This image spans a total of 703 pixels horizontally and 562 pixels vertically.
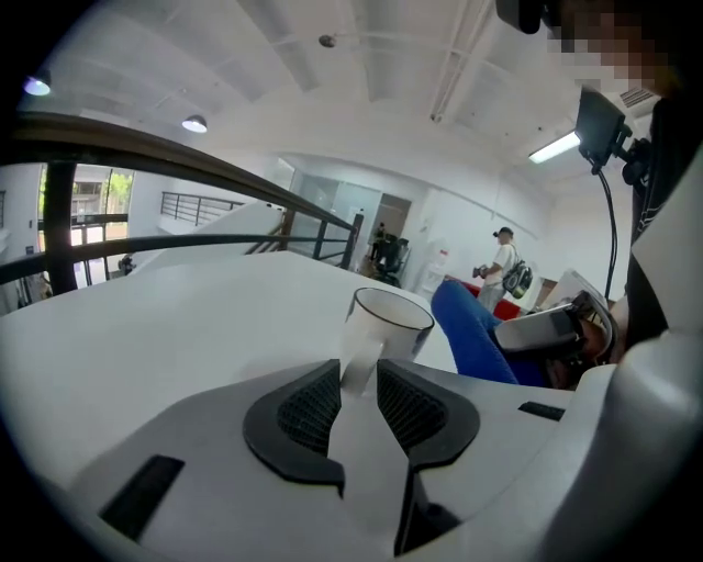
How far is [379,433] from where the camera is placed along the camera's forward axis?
0.121 meters

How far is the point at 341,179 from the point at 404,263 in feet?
9.779

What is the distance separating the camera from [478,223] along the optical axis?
8.461 ft

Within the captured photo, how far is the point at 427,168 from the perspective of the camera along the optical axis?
247.0 cm

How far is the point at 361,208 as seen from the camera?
4554mm

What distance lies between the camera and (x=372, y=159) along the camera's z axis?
256.0 cm

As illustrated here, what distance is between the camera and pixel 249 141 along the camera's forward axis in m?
2.655

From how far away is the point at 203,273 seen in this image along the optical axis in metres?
0.275

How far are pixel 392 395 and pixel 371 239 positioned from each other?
4.918 metres

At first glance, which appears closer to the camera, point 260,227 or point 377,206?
point 260,227

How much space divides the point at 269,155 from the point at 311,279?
407.8 centimetres

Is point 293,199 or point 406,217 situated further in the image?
point 406,217

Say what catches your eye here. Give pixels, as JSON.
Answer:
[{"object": "handle", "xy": [359, 368]}, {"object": "person", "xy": [502, 265]}, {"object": "mug", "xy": [390, 319]}, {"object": "dark railing", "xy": [166, 166]}]

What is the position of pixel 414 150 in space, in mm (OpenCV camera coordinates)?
(1030, -2306, 2417)

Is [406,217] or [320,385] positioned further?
[406,217]

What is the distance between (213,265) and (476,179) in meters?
3.715

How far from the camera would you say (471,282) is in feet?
9.236

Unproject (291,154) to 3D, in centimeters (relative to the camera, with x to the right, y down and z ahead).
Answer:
(-129.5, -254.5, 273.9)
